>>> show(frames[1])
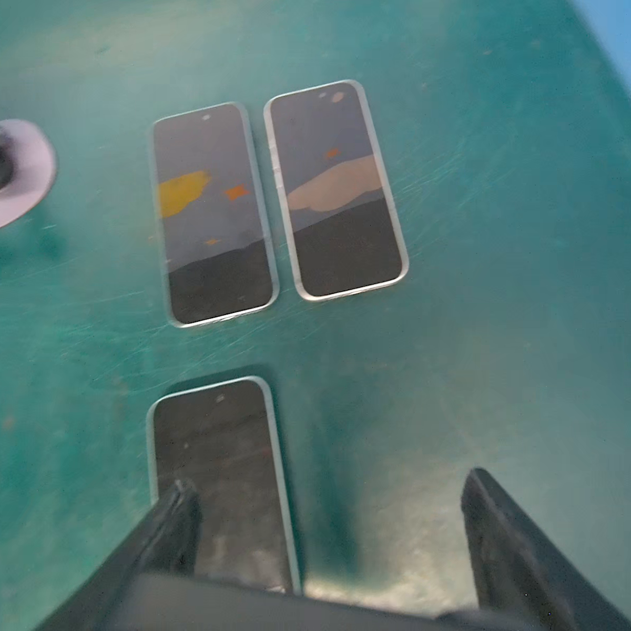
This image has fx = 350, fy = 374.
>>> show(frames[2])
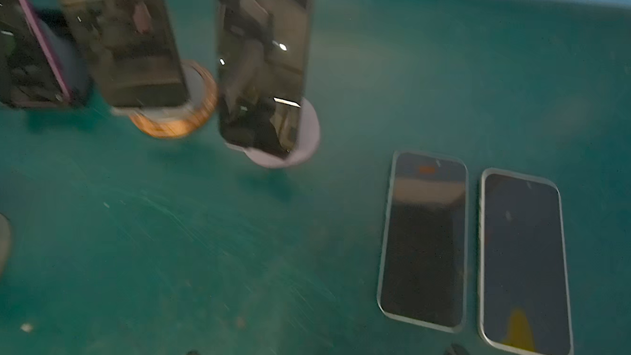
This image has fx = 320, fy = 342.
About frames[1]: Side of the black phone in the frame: left.
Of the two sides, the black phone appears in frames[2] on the right.
